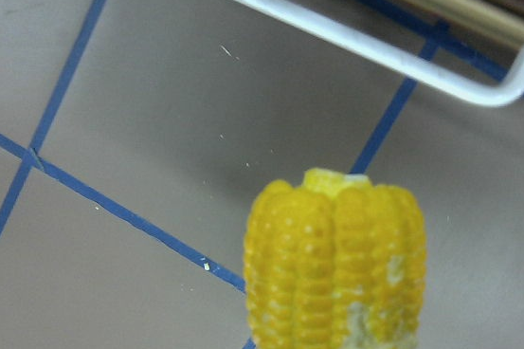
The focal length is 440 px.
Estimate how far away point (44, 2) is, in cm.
34.7
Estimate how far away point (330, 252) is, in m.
0.106
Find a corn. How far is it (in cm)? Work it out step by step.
Pixel: (335, 243)
Opposite edges: (247, 296), (421, 301)
Apparent size = sqrt((421 - 247)^2 + (301 - 296)^2) = 174 px
Physical size ≈ 4.6 cm
Depth = focal length * physical size / apparent size = 440 * 4.6 / 174 = 11.6 cm
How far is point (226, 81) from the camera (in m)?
0.345
